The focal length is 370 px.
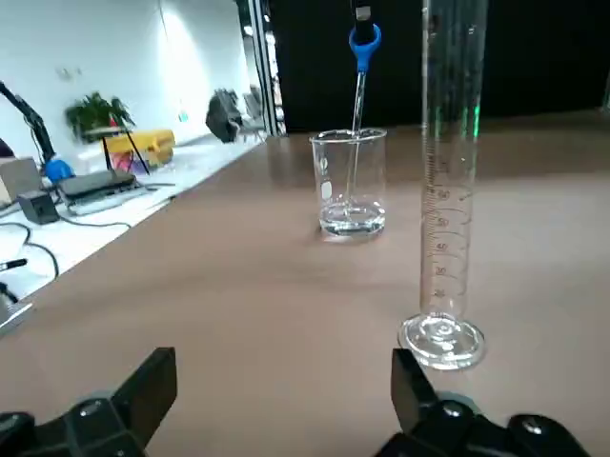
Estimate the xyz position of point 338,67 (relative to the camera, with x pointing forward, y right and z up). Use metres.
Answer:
(1.286, 0.112, 0.583)

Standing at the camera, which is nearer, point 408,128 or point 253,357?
point 253,357

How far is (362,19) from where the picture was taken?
0.415 metres

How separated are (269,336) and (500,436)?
22.2 centimetres

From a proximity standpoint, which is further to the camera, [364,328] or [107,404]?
[364,328]

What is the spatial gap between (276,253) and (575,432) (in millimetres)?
315

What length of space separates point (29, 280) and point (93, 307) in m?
0.145

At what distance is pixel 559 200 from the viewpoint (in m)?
0.501

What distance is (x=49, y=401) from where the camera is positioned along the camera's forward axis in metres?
0.257

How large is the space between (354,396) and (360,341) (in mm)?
54

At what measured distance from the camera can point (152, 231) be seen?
1.839 feet

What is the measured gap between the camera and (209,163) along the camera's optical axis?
1.059 meters

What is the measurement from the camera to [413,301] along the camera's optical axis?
0.322 metres

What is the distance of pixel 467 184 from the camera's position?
0.208 meters

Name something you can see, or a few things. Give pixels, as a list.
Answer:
- pipette (357, 105)

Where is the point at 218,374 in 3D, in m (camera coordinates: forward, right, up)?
(0.264, -0.063, -0.101)

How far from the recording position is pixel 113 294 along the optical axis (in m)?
0.391

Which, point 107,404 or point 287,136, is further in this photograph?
point 287,136
